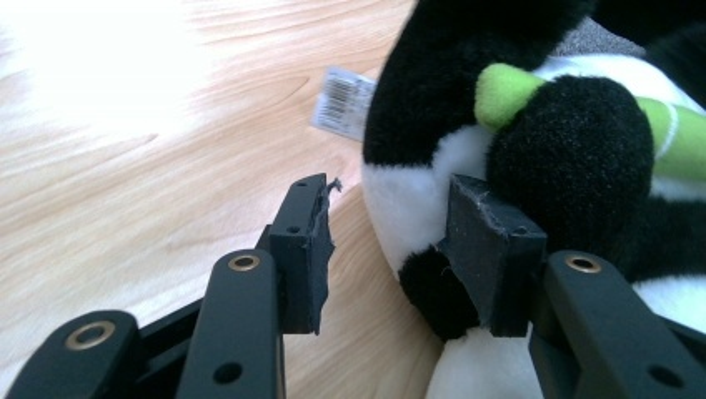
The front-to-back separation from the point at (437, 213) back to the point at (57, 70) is 4.7 cm.
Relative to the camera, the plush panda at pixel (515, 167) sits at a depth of 8.8 cm.
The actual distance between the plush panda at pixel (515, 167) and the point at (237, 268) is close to 6.8 cm.
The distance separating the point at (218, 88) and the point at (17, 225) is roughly 11.2 cm.
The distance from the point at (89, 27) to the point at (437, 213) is 21.8 cm.
